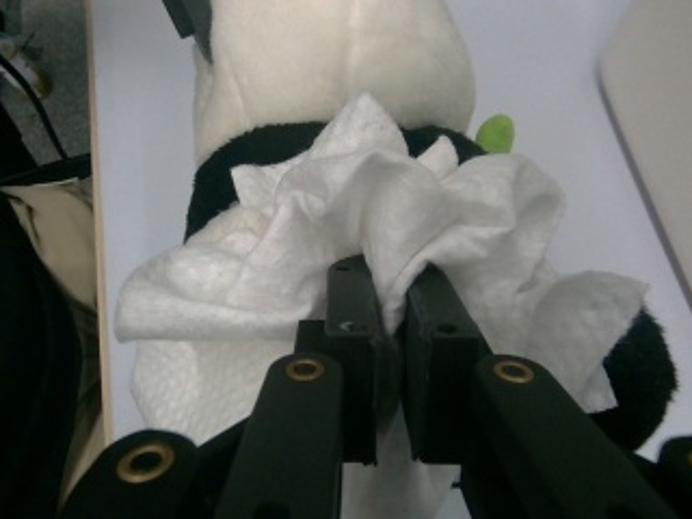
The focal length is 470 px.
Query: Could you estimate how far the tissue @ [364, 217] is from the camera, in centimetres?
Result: 10.6
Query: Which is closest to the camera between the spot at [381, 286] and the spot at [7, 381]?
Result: spot at [381, 286]
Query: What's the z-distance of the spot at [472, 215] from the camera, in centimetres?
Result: 10.7
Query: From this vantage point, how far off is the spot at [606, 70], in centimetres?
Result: 29.0
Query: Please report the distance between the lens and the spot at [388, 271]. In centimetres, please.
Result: 10.1
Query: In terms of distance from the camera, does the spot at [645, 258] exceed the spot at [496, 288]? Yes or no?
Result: Yes.
